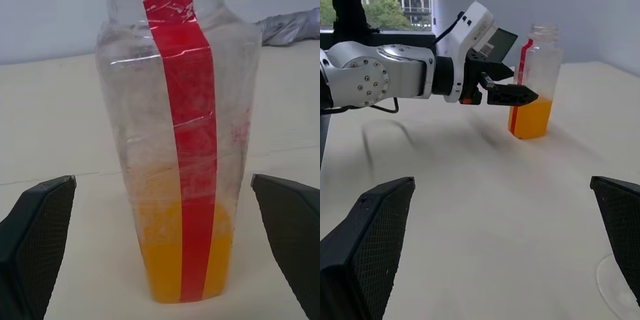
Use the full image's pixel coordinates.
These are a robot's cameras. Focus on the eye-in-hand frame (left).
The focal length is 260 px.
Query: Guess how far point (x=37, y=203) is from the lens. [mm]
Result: Its depth is about 69 mm.
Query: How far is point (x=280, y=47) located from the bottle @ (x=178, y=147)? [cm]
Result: Best guess: 45.3 cm.
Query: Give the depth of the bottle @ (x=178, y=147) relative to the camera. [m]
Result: Roughly 0.088 m.
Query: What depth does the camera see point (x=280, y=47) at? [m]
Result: The camera is 0.452 m from point (x=280, y=47).
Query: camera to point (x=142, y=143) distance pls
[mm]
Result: Estimated at 88 mm.
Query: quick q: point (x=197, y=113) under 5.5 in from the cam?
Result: Yep.
